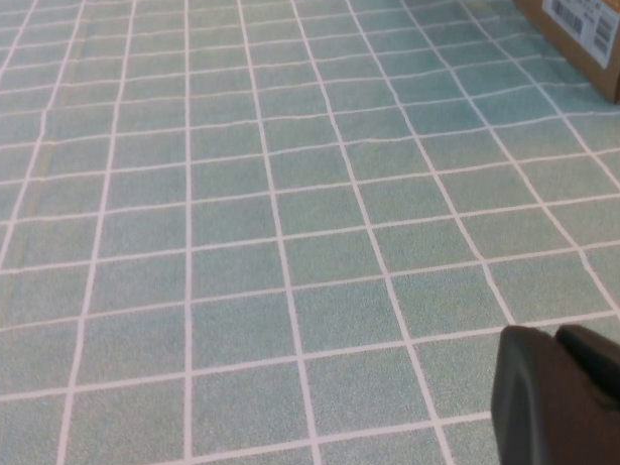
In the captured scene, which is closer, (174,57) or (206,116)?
(206,116)

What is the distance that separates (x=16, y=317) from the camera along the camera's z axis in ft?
0.934

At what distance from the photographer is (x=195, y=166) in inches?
14.52

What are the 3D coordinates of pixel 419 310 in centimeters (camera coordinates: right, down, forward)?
(5.0, 3.5, 27.7)

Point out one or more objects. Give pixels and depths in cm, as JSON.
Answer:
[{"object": "box", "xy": [586, 32], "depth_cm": 41.1}]

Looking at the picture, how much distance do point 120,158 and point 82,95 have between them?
0.308 ft

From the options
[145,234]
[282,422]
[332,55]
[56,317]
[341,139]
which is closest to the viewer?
[282,422]

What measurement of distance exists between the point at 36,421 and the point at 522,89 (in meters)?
0.353

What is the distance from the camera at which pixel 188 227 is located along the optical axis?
328mm

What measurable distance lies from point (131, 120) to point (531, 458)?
1.263 feet

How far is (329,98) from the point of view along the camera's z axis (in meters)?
0.425

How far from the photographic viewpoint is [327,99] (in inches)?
16.69

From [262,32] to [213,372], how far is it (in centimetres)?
34.3

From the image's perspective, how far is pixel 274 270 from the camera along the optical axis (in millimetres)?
300

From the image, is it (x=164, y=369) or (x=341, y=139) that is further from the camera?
(x=341, y=139)

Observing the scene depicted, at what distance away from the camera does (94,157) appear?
0.380m

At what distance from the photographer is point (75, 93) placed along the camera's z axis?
17.41 inches

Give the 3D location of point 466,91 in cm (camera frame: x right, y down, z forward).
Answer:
(10.7, -9.7, 42.1)
